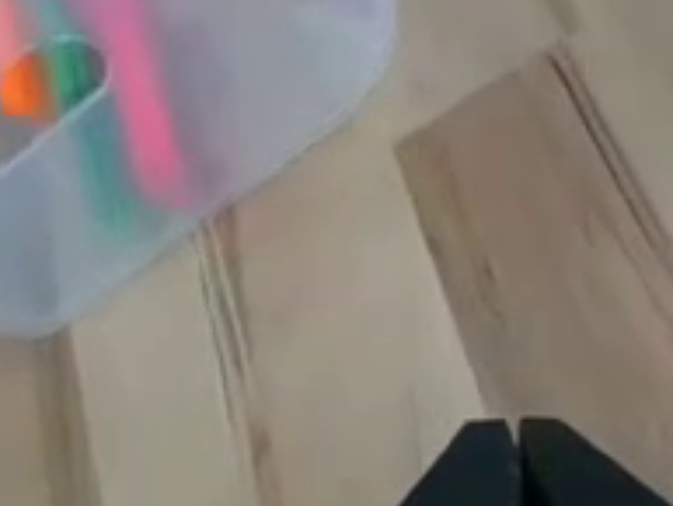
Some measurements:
The depth of the point at column 374, row 430 is 20.9 cm.
The distance between the lens and the point at column 587, row 333 is 19.1 cm.
The 3D distance between the point at column 221, row 343 and the point at column 521, row 134 comes to 7.5 cm.
The point at column 221, row 343 has a depth from the camera of 23.5 cm.
The point at column 521, row 134 sits 20.9 cm from the camera.
